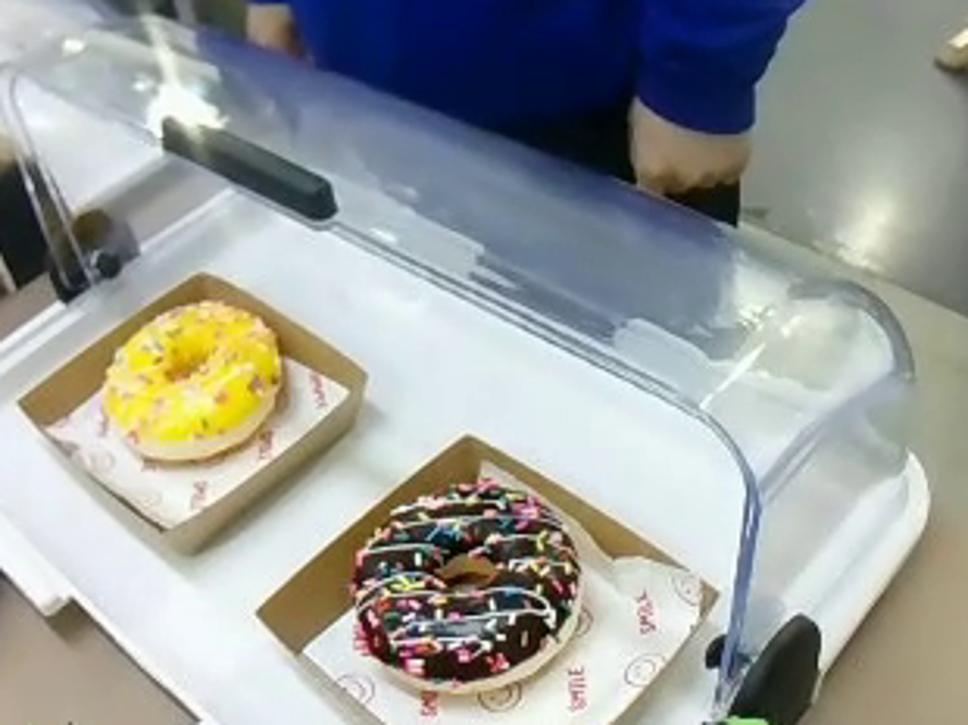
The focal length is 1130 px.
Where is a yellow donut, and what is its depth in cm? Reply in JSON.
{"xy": [198, 373], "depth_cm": 55.1}
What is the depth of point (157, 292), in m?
0.649
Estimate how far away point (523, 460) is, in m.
0.537
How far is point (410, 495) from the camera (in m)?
0.492
